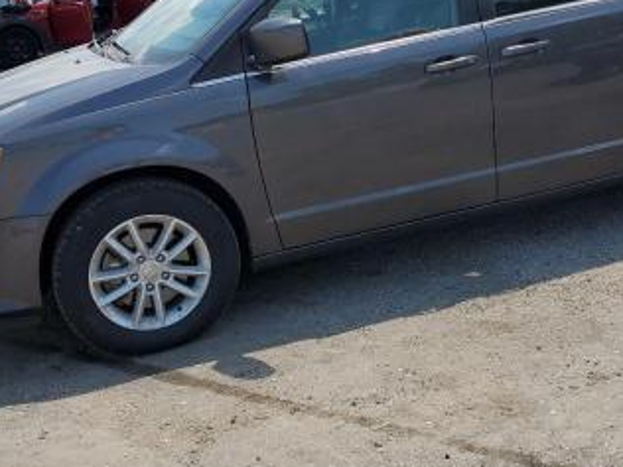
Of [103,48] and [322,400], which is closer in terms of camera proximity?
[322,400]

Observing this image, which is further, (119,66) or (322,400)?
(119,66)

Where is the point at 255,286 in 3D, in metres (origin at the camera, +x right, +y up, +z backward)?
(-0.28, -0.26, -5.34)

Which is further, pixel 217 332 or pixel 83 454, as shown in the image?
pixel 217 332

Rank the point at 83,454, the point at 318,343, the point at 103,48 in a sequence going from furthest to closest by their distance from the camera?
the point at 103,48
the point at 318,343
the point at 83,454

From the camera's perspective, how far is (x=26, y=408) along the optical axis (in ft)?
14.1

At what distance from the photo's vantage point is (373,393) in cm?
406

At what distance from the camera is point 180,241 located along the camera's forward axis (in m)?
4.63

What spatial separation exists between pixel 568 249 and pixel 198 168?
2.01m

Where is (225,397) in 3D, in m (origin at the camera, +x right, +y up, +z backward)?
(-0.33, -0.63, -4.18)

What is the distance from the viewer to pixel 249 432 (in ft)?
12.7

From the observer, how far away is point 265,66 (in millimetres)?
4591

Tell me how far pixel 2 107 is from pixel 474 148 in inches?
85.3

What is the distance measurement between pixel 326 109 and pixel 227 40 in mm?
534

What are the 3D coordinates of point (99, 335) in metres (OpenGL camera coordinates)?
(-0.90, -0.43, -4.57)

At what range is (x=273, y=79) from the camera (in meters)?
4.61

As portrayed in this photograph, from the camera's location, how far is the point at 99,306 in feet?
14.9

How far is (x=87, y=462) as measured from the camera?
3.82 m

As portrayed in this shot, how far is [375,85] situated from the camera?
4.73 m

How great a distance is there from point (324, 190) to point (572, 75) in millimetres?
1395

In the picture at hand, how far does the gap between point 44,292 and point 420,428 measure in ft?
5.89

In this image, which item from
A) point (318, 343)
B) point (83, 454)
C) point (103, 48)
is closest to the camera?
point (83, 454)

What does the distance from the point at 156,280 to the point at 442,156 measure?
1.44 m
